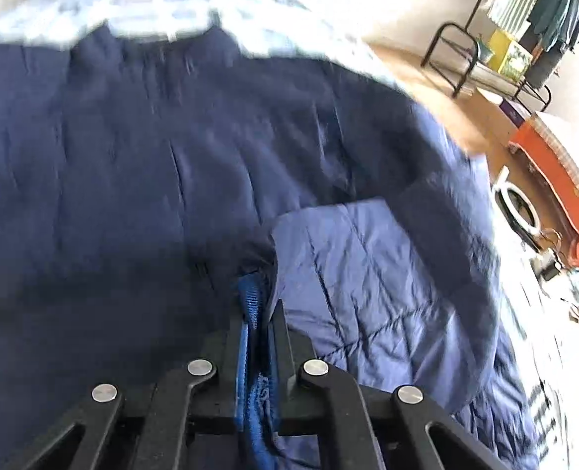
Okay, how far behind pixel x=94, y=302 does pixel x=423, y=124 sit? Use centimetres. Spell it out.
fourteen centimetres
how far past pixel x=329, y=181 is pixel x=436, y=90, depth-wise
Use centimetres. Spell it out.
one hundred nine centimetres
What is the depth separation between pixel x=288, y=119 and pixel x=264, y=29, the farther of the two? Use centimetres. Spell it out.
eighteen centimetres
